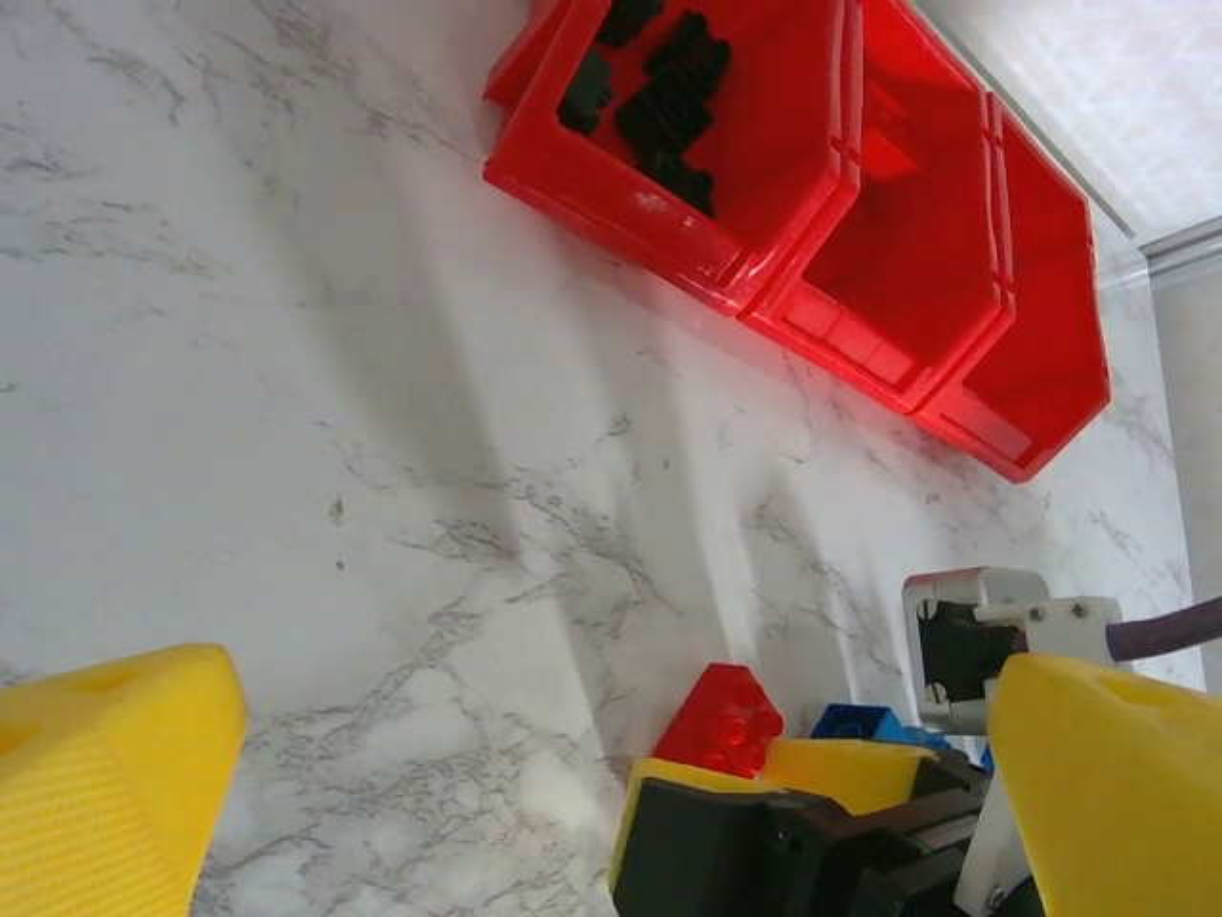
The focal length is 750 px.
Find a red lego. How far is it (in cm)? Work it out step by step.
Position in the image: (728, 721)
Opposite edges: (683, 701), (765, 751)
Apparent size = √((765 - 683)² + (751 - 701)²) = 96 px
True size ≈ 3.5 cm
Distance from the camera = focal length · true size / apparent size = 750 · 3.5 / 96 = 27.3 cm
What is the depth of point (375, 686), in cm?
22.1
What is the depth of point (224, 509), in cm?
20.6
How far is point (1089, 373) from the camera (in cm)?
42.2
